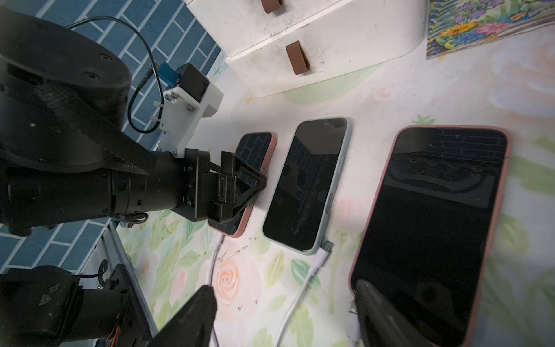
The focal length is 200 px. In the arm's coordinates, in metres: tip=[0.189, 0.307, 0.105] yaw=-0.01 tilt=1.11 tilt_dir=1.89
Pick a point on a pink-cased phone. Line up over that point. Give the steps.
Pink-cased phone: pixel (498, 203)
Going straight down, the gripper lands at: (344, 298)
Offset right in the picture ≈ 0.115 m
Offset up in the picture ≈ 0.050 m
Picture right, in the arm's axes = (cos(yaw), sin(yaw)) = (cos(-0.01), sin(-0.01)) = (1.000, -0.010)
Picture up, in the arm's axes = (-sin(yaw), cos(yaw)) = (0.010, 1.000)
Move = offset right × picture right + offset up × picture up = 0.115 × (1.000, -0.010) + 0.050 × (0.010, 1.000) = (0.116, 0.049) m
Target = tip + move = (0.189, 0.307) + (0.116, 0.049) = (0.305, 0.356) m
Distance to move = √(0.116² + 0.049²) = 0.126 m
Lined up to begin with (within 0.02 m)? 0.126 ≥ 0.02, so no
